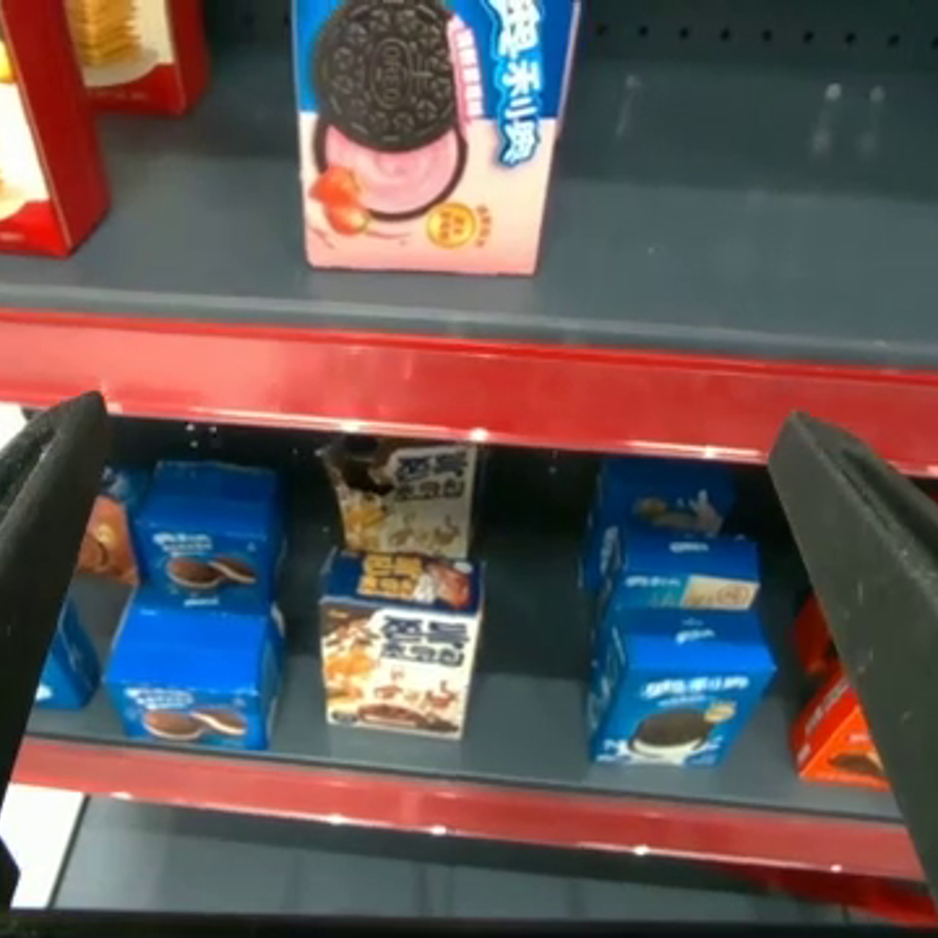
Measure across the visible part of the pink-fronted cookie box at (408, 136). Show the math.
Physical size ≈ 9.5 cm
Endpoints: (300, 136), (556, 136)
Apparent size = 556 - 300 = 256 px
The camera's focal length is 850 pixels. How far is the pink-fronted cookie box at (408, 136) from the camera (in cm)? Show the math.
Depth = focal length × physical size / apparent size = 850 × 9.5 / 256 = 31.5 cm
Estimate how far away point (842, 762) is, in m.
0.625
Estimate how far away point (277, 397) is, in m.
0.334
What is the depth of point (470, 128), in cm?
30.9
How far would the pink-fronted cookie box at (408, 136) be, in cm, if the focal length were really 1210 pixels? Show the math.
Depth = focal length × physical size / apparent size = 1210 × 9.5 / 256 = 44.9 cm
